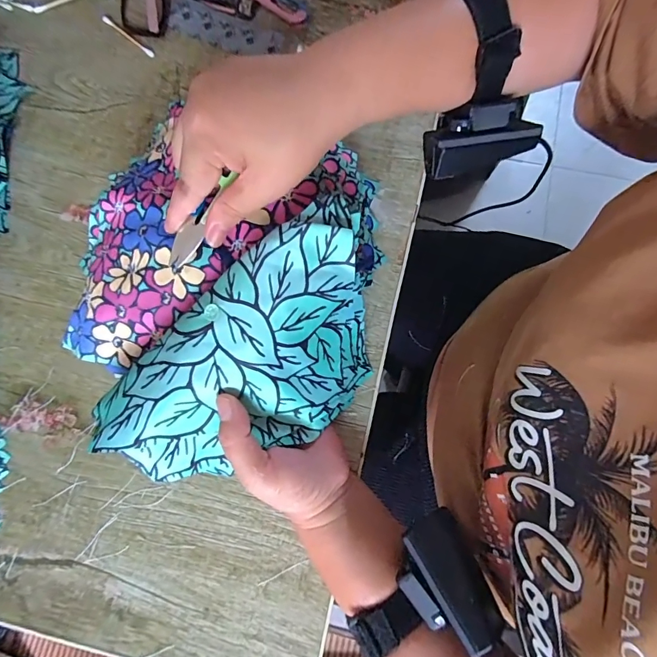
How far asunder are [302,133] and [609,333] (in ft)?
0.59

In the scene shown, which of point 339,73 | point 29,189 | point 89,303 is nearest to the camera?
point 339,73

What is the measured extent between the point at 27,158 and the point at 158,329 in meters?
0.25

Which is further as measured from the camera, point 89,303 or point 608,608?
point 89,303

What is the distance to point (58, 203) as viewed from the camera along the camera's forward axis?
0.36 meters

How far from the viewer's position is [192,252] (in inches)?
10.21

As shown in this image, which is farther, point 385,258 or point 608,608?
point 385,258

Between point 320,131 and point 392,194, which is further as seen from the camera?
point 392,194

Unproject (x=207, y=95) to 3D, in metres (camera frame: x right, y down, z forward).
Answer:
(-0.061, -0.118, 0.202)

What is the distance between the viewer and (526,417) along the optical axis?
22.4 cm

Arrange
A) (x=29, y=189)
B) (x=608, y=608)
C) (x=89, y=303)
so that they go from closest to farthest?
(x=608, y=608) < (x=89, y=303) < (x=29, y=189)

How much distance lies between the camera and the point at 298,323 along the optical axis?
24.8 centimetres

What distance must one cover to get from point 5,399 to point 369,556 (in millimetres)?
312

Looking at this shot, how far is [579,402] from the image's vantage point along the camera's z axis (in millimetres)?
199

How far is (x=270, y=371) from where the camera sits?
24.9cm

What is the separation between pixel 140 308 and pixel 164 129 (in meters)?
0.14

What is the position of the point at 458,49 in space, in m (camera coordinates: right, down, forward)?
(0.071, -0.153, 0.220)

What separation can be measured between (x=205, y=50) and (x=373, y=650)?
1.675 feet

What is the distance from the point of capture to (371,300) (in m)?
0.34

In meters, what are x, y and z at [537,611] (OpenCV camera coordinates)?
(0.100, 0.136, 0.191)

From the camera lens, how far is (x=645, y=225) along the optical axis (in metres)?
0.19

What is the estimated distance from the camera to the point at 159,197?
26.8 cm
